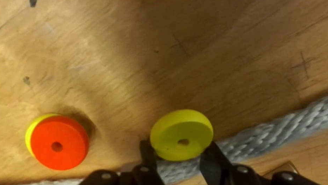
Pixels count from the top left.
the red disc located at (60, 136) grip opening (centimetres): 4.2
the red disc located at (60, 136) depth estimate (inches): 6.2
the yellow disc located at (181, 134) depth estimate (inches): 5.9
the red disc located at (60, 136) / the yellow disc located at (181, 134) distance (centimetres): 7.4
